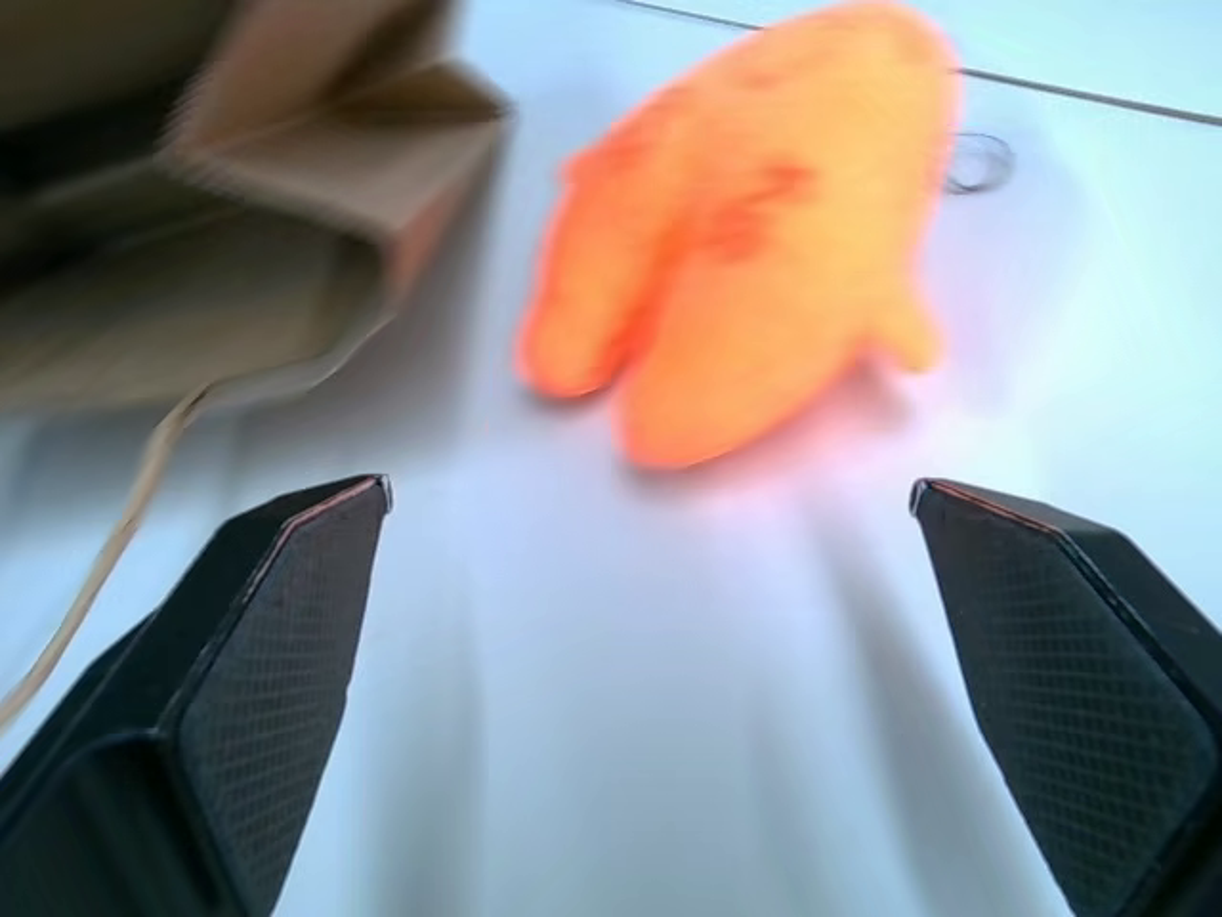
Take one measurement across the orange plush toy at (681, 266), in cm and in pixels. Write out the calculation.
Real size ≈ 10.3 cm
Edges: (522, 333), (947, 156)
Size in pixels = √((947 - 522)² + (333 - 156)²) = 460 px
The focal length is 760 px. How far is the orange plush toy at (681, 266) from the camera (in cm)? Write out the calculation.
Depth = focal length · real size / size in pixels = 760 · 10.3 / 460 = 17.0 cm
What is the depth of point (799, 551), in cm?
16.5
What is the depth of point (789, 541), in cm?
16.7
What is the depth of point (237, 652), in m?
0.062
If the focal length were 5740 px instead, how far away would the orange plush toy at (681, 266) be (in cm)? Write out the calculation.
Depth = focal length · real size / size in pixels = 5740 · 10.3 / 460 = 128.5 cm
